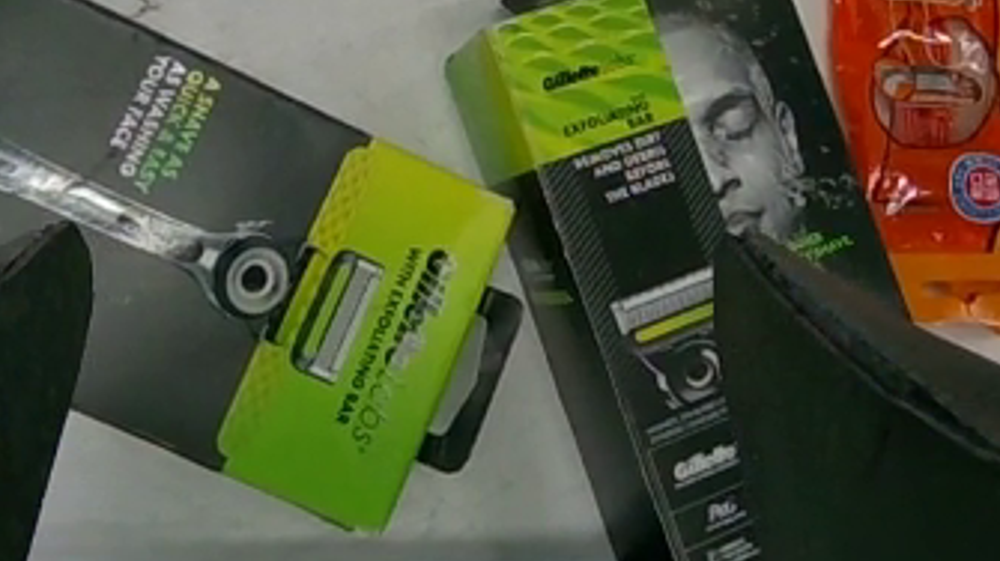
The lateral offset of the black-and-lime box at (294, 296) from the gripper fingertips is 3.6 centimeters left.
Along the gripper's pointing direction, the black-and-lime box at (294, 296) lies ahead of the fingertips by 7.7 centimeters.
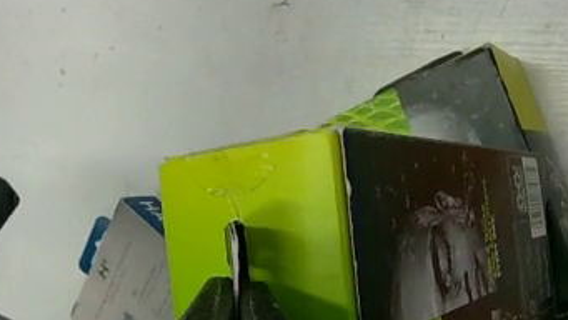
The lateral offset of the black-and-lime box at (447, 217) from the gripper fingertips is 6.3 centimeters right.
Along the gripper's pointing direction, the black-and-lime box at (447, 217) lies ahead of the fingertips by 3.6 centimeters.
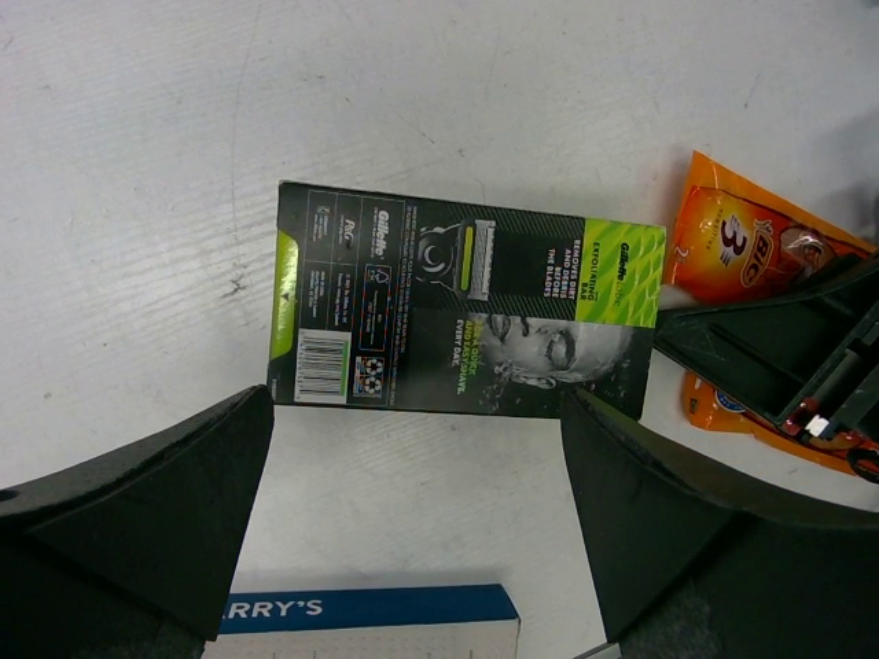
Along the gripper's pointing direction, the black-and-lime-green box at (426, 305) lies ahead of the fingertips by 8.1 centimeters.
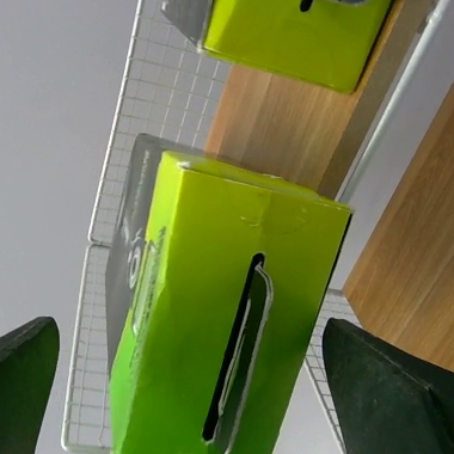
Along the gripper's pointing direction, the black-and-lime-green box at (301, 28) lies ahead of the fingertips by 6.2 centimeters.
